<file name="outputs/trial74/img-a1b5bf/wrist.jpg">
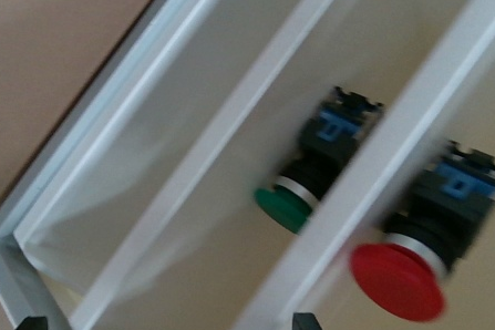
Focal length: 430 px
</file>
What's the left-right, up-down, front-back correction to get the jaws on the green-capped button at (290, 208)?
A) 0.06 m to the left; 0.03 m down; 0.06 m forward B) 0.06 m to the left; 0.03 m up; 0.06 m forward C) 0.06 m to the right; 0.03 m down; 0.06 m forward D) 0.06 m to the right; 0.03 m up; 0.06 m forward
D)
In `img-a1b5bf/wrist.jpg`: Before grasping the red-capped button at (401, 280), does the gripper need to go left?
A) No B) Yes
A)
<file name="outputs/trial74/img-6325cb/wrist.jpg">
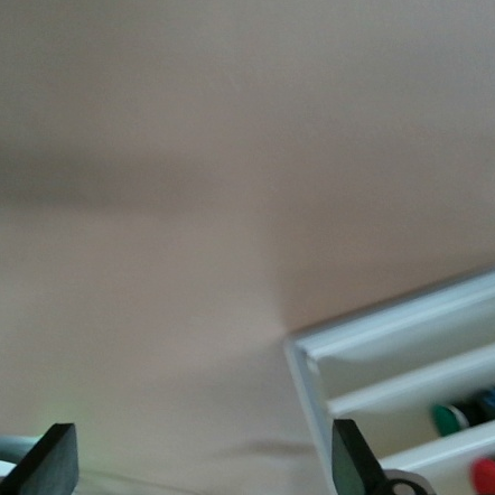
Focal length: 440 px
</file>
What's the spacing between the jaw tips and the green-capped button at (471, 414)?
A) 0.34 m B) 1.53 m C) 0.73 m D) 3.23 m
A)
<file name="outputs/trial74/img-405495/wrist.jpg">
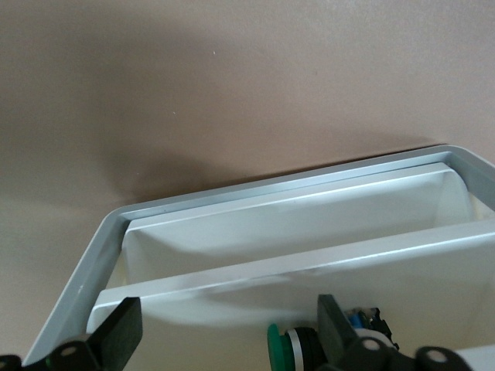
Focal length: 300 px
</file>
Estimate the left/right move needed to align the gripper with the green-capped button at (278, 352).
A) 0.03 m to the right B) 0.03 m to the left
A)
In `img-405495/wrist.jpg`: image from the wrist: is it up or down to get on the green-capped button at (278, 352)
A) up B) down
B)
